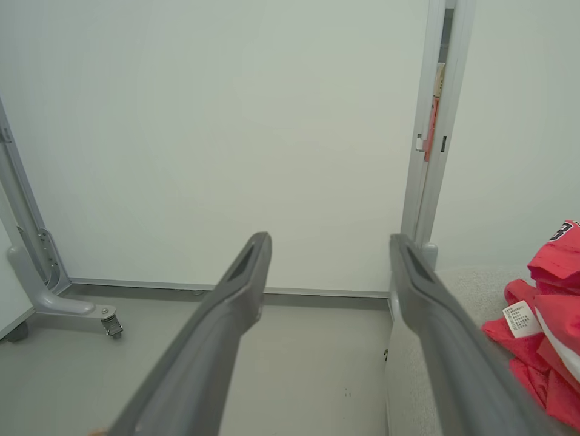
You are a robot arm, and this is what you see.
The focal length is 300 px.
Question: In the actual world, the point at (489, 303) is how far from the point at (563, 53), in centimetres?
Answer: Approximately 53.4 centimeters

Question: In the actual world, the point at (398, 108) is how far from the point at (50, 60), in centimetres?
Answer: Approximately 75.6 centimeters

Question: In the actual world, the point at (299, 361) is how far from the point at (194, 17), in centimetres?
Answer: Approximately 76.4 centimeters

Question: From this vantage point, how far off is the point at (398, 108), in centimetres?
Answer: Approximately 60.1 centimeters

